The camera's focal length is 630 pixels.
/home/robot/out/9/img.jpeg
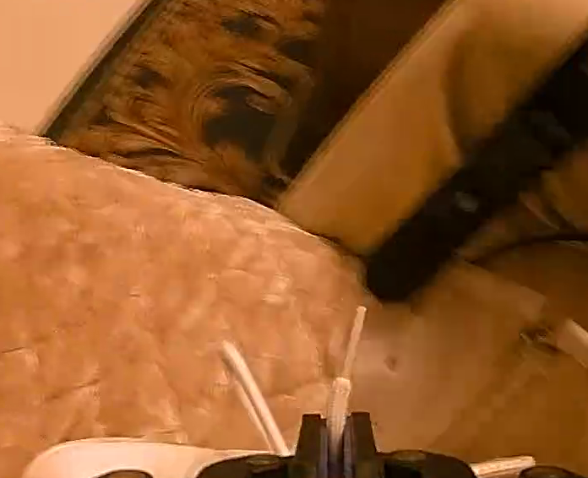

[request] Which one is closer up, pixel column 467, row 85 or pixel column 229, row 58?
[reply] Pixel column 467, row 85
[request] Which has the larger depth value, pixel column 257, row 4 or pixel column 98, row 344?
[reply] Pixel column 257, row 4
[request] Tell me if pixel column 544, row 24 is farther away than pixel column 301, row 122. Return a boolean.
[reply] False
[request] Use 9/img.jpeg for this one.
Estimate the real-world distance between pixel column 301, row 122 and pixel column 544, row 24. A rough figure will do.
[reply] 0.69 m
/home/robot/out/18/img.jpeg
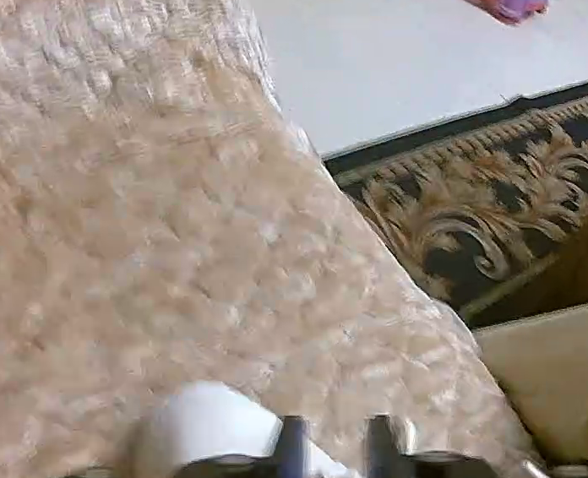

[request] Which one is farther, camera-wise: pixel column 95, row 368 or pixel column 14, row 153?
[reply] Pixel column 14, row 153
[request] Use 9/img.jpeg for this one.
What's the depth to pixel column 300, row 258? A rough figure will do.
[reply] 0.40 m
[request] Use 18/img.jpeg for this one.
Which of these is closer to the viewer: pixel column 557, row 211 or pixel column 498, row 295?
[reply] Pixel column 498, row 295
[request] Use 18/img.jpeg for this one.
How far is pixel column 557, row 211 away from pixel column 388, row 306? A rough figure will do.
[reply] 0.84 m
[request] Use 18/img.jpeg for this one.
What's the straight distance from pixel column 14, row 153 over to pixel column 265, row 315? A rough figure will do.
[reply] 0.26 m
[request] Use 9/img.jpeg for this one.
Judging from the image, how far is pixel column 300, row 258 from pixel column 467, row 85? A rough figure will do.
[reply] 0.15 m
